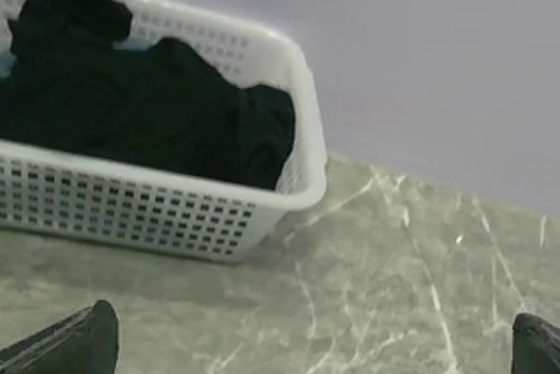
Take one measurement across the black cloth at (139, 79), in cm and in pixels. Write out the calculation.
Actual span ≈ 22.5 cm
Edge pixels: (15, 54), (293, 111)
Apparent span = sqrt((293 - 15)^2 + (111 - 54)^2) = 284 px
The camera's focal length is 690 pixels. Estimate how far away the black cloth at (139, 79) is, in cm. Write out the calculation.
Depth = focal length * actual span / apparent span = 690 * 22.5 / 284 = 54.7 cm
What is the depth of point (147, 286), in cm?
52.3
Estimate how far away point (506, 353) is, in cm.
60.8
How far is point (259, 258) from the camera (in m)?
0.59
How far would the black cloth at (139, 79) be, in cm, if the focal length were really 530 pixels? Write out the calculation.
Depth = focal length * actual span / apparent span = 530 * 22.5 / 284 = 42.0 cm
